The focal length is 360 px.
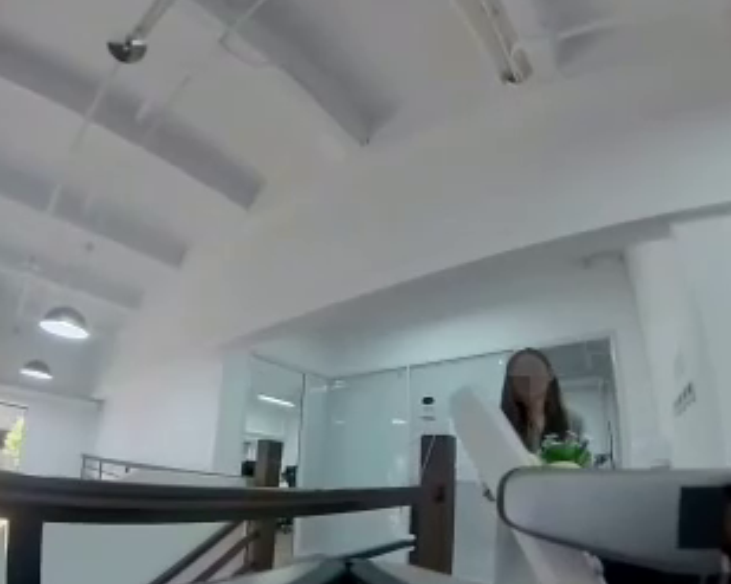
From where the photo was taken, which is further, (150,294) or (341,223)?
(150,294)

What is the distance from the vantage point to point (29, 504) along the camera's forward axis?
350mm

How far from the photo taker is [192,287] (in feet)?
12.349

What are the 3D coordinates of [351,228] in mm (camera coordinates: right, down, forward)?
(-96, -447, 2557)

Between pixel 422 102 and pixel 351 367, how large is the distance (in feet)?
9.721

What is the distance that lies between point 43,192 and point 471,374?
16.007ft

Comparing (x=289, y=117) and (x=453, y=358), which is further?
(x=453, y=358)

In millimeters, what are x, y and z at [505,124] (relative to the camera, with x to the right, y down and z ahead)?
(835, -1043, 2140)

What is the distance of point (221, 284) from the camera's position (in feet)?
11.089

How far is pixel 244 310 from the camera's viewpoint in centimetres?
297.0

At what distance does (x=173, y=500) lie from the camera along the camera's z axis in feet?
1.788

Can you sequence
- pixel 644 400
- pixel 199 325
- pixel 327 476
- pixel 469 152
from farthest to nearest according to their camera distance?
pixel 327 476 > pixel 199 325 > pixel 644 400 > pixel 469 152

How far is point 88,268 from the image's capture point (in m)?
4.023

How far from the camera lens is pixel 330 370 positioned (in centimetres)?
453.8

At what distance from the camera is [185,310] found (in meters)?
3.684

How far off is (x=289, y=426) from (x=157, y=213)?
2.914 m

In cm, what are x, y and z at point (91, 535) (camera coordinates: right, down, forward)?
(-147.0, 120.3, 127.3)

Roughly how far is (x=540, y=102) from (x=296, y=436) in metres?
4.003

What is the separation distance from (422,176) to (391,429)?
8.879 ft

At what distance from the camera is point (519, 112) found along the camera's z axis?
2.115 m

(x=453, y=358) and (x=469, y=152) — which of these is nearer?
(x=469, y=152)

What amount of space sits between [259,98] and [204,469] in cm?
327.7

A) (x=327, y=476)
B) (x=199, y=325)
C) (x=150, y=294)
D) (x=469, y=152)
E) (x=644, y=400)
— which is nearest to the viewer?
(x=469, y=152)
